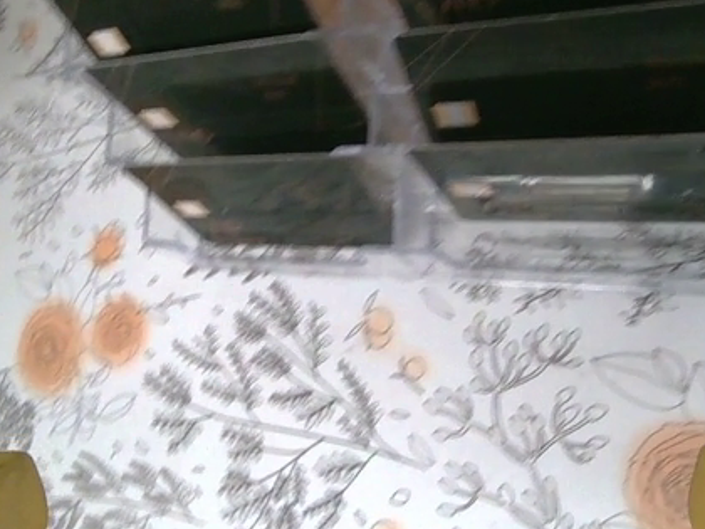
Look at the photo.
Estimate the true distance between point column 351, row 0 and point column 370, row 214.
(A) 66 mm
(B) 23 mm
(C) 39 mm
(A) 66 mm
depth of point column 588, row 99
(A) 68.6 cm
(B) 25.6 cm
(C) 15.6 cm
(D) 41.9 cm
(C) 15.6 cm
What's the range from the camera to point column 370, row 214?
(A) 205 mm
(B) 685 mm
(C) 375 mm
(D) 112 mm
(A) 205 mm
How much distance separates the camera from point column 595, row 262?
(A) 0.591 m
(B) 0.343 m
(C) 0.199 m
(C) 0.199 m
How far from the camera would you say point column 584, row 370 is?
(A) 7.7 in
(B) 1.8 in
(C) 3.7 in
(A) 7.7 in
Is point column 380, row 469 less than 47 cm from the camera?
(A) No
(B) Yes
(B) Yes
